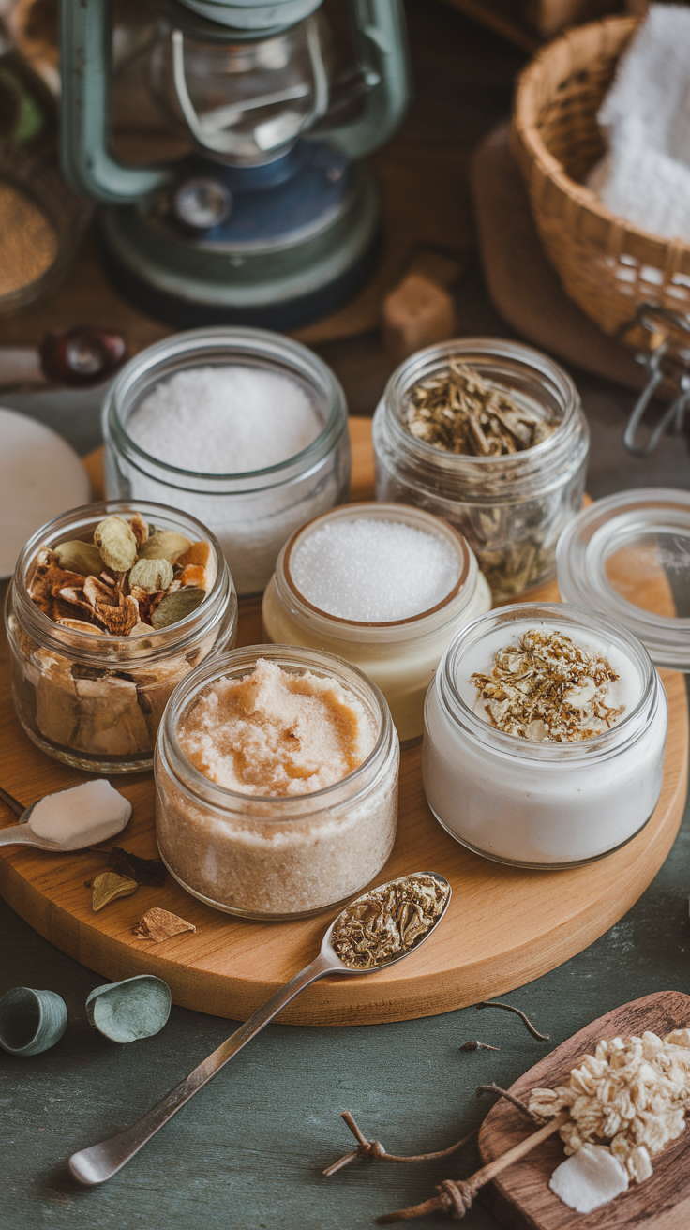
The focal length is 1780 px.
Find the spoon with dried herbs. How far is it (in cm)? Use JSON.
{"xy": [338, 953], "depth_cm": 49.9}
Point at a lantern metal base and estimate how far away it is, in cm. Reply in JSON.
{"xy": [244, 268], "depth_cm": 70.6}
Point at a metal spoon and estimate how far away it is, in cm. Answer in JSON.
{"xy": [205, 1071], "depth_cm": 47.9}
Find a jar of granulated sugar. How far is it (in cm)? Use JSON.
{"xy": [229, 438], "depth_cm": 59.3}
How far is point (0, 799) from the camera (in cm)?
54.2
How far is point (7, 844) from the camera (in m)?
0.52
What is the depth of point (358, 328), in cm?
73.8
